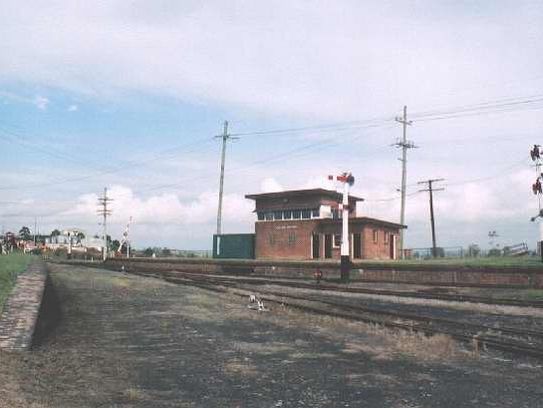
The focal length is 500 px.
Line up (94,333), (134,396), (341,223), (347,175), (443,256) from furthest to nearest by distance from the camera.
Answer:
(443,256) > (341,223) > (347,175) > (94,333) > (134,396)

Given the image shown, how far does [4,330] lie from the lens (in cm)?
800

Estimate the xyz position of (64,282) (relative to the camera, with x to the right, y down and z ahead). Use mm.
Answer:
(-7955, 3030, 19416)

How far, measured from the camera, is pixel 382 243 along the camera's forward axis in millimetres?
40885

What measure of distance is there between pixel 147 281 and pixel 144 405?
16.9 metres

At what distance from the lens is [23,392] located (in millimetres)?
5282

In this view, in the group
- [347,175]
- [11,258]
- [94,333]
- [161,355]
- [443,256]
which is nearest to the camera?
[161,355]

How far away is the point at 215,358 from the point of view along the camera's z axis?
24.7 feet

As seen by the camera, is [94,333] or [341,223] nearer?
[94,333]

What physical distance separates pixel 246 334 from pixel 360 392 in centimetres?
410

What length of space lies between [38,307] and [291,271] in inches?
841

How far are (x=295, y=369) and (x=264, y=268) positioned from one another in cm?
2611

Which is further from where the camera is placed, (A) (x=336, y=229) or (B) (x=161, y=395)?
(A) (x=336, y=229)

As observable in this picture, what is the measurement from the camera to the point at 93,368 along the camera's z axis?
690cm

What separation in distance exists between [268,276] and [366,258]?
12.1 meters

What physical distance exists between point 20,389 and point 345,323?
6.91 metres

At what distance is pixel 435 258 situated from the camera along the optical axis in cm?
4106

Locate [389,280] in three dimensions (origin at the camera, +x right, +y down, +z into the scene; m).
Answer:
(5.71, 3.73, 24.15)

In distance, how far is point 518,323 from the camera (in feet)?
35.9

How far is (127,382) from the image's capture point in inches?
243

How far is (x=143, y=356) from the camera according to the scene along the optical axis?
7.68 m

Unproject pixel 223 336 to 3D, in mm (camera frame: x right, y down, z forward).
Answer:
(-883, 2457, 9289)

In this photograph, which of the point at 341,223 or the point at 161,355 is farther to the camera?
the point at 341,223
